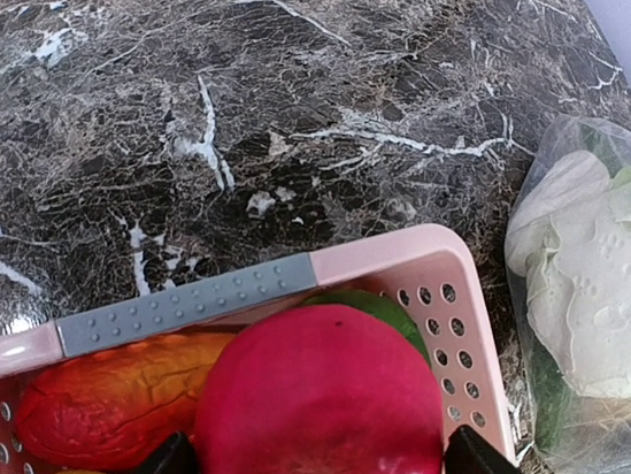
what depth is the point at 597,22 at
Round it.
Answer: About 48 cm
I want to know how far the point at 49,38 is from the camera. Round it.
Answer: About 18 cm
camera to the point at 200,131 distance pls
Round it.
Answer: About 20 cm
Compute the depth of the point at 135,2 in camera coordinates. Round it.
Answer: About 20 cm
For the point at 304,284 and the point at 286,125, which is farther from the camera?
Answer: The point at 286,125
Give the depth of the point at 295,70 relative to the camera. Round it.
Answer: About 23 cm
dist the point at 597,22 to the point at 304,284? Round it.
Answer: About 70 cm
